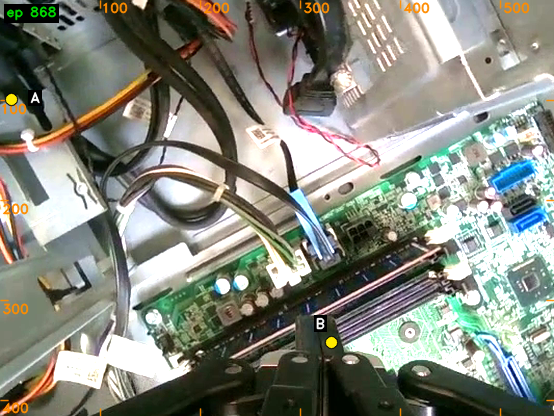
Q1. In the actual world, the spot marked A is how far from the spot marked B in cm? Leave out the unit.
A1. 16.2

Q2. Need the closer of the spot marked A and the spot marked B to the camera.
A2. spot marked B

